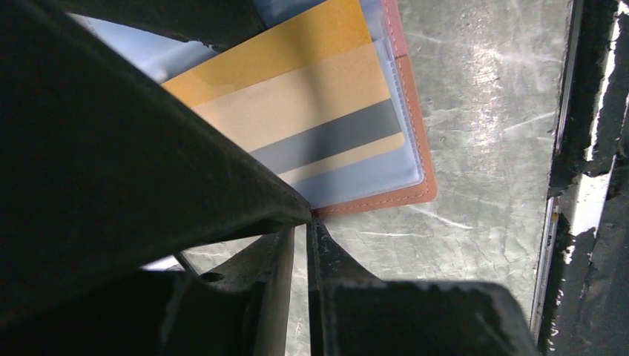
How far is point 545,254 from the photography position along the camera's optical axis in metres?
0.147

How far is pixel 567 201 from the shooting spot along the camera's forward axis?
0.133m

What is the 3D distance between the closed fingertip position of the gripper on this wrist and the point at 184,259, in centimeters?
7.6

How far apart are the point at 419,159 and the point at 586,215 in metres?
0.079

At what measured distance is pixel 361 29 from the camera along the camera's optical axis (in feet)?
0.329

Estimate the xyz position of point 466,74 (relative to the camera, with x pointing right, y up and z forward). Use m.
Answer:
(0.055, 0.038, 0.113)

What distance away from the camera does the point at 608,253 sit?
0.462 ft

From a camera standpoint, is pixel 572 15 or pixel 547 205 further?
pixel 547 205

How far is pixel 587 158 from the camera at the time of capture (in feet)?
0.399

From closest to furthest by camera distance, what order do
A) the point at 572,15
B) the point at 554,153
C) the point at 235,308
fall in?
the point at 235,308 → the point at 572,15 → the point at 554,153

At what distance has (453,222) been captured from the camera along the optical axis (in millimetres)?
144

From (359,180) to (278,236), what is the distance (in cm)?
4.0

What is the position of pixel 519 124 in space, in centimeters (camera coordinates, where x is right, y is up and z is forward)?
(7.8, 2.1, 12.0)

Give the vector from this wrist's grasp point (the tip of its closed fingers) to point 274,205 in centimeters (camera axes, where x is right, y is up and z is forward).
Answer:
(-0.2, 1.2, -8.4)

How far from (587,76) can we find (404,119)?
0.208 ft

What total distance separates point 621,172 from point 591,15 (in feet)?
0.205

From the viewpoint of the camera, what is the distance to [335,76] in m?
0.109

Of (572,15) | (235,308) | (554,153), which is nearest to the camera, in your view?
(235,308)

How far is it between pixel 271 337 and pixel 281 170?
70 mm

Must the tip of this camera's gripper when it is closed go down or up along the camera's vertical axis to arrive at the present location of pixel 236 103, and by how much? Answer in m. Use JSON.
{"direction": "up", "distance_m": 0.046}

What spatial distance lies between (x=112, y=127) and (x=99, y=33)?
0.124 metres

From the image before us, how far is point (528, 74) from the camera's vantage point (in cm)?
11.1

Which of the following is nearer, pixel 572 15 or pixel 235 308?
pixel 235 308

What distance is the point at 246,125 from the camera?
12.3cm

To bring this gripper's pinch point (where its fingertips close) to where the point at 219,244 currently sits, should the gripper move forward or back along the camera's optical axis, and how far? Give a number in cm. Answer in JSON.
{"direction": "forward", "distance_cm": 1.9}

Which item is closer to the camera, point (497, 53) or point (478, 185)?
point (497, 53)

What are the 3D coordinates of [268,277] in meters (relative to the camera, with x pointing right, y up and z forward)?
(-0.010, -0.022, 0.073)
